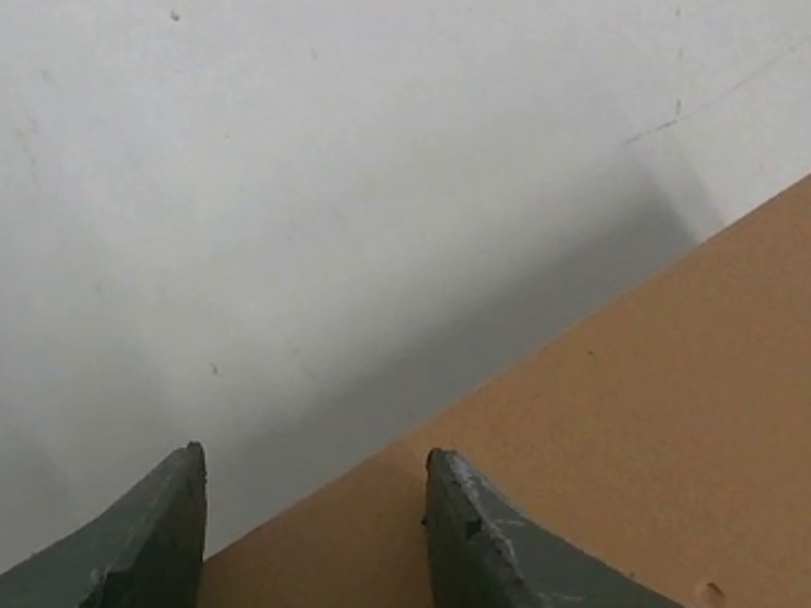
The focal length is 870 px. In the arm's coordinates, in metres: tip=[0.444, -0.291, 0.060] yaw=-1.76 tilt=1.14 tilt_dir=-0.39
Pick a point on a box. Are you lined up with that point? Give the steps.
Box: pixel (783, 433)
Spot straight below the gripper: (221, 492)
Offset right in the picture ≈ 0.097 m
Offset up in the picture ≈ 0.008 m
Picture right, in the arm's axes = (cos(yaw), sin(yaw)) = (cos(-1.76), sin(-1.76)) = (-0.188, -0.982)
Picture up, in the arm's axes = (-sin(yaw), cos(yaw)) = (0.982, -0.188)
Move = offset right × picture right + offset up × picture up = 0.097 × (-0.188, -0.982) + 0.008 × (0.982, -0.188) = (-0.010, -0.097) m
Target = tip + move = (0.444, -0.291) + (-0.010, -0.097) = (0.434, -0.388) m
Distance to move = √((-0.010)² + (-0.097)²) = 0.098 m
Lined up (within 0.02 m)? 0.098 ≥ 0.02, so no
